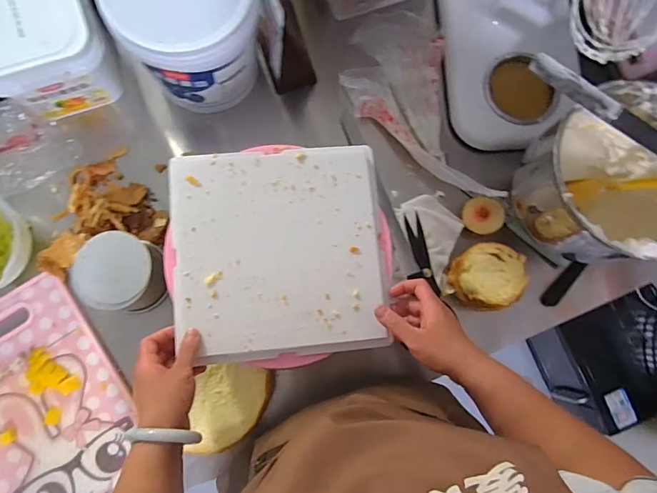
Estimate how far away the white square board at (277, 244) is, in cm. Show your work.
Edges: (164, 263), (391, 263)
Physical size ≈ 29.1 cm
Apparent size = 391 - 164 = 227 px
Focal length ≈ 430 px
Distance = focal length * physical size / apparent size = 430 * 29.1 / 227 = 55.1 cm
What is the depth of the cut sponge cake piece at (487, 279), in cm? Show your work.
Edges: (446, 275), (527, 275)
Physical size ≈ 12.5 cm
Apparent size = 527 - 446 = 81 px
Distance = focal length * physical size / apparent size = 430 * 12.5 / 81 = 66.4 cm
